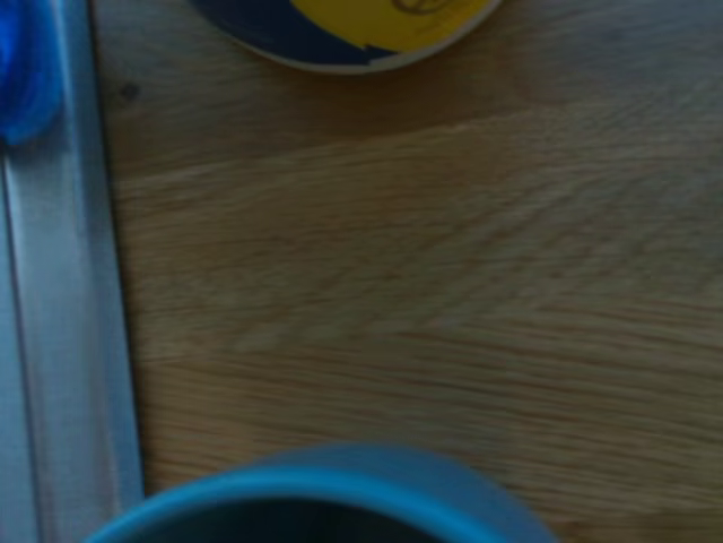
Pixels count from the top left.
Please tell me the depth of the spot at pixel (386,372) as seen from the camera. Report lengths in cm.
17.2 cm
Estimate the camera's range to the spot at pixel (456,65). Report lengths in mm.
175 mm
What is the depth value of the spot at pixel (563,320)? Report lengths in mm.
168 mm
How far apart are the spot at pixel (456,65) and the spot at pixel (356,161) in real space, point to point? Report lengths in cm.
3.6 cm
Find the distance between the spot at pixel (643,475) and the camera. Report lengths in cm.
16.3 cm
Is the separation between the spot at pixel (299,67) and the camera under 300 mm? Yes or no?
yes
